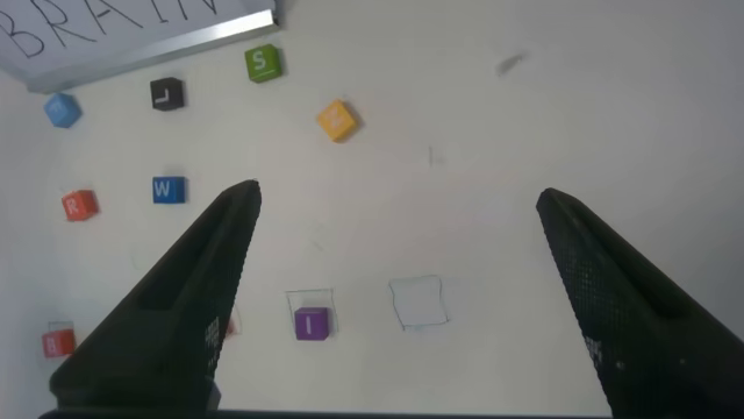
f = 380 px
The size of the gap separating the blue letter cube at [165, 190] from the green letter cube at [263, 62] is 13.3 cm.
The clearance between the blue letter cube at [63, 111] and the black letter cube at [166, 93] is 11.7 cm.
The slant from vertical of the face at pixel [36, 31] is 30 degrees.
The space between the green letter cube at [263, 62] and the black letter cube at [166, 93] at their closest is 8.6 cm.
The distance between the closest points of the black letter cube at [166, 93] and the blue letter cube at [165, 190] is 7.3 cm.
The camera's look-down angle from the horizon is 76 degrees.
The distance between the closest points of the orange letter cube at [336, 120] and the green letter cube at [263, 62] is 6.2 cm.
